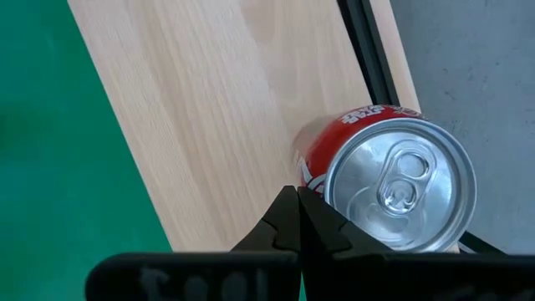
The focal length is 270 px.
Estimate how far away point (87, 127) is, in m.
0.261
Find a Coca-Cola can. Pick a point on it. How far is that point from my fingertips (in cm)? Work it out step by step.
Where the fingertips would meet: at (296, 197), depth ≈ 10.9 cm
Coca-Cola can: at (385, 164), depth ≈ 11.6 cm
Ahead = object depth - fingertip depth = 11.6 - 10.9 = 0.7 cm
Right of the fingertips ≈ 3.9 cm
Down from the fingertips ≈ -1.3 cm
Distance = sqrt(ahead^2 + right^2 + down^2) = sqrt(0.7^2 + 3.9^2 + (-1.3)^2) = 4.2 cm
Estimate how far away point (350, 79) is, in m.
0.199
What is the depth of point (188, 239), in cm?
21.0
